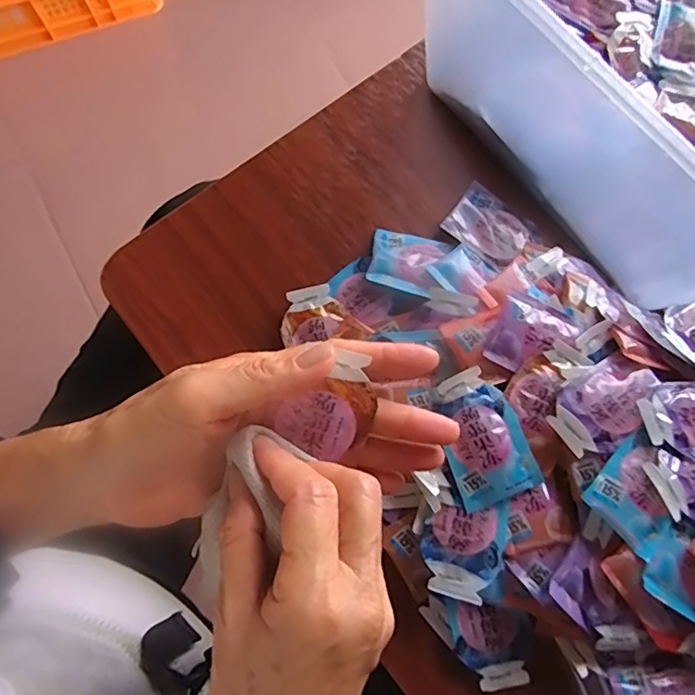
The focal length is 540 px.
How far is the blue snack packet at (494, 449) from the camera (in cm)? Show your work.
Endpoints: (457, 374), (509, 500)
Physical size ≈ 8.2 cm
Apparent size = √((509 − 457)² + (500 − 374)²) = 136 px
Distance = focal length × physical size ÷ apparent size = 540 × 8.2 ÷ 136 = 32.6 cm
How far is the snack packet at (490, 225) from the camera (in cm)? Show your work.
Endpoints: (467, 188), (541, 244)
Physical size ≈ 6.6 cm
Apparent size = √((541 − 467)² + (244 − 188)²) = 93 px
Distance = focal length × physical size ÷ apparent size = 540 × 6.6 ÷ 93 = 38.3 cm
